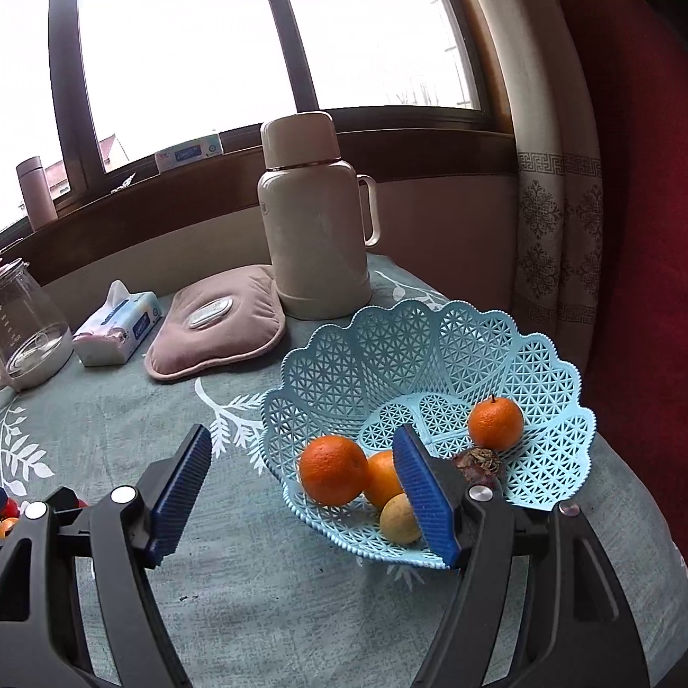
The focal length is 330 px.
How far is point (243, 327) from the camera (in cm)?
33.2
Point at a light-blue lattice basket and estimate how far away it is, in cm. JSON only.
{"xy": [413, 364], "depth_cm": 26.3}
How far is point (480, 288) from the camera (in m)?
0.771
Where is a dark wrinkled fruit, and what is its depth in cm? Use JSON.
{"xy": [480, 474], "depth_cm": 13.9}
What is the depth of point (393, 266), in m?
0.489
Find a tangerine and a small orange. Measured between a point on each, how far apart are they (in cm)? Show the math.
Tangerine: at (383, 486), depth ~ 16.1 cm
Small orange: at (333, 464), depth ~ 15.5 cm
Offset across the image ~ 3.3 cm
Depth offset = 16.1 - 15.5 = 0.6 cm
Distance = sqrt(offset across the image**2 + depth offset**2) = sqrt(3.3**2 + 0.6**2) = 3.4 cm
